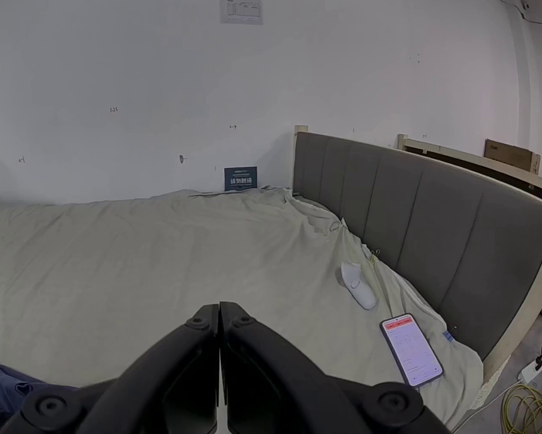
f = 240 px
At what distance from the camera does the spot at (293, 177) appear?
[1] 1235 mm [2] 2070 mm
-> [1]
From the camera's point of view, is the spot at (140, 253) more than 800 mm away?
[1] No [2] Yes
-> [1]
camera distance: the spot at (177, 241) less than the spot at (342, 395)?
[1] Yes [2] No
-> [2]
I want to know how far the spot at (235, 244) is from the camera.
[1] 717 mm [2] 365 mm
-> [1]
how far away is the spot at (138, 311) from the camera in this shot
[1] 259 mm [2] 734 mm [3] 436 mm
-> [3]
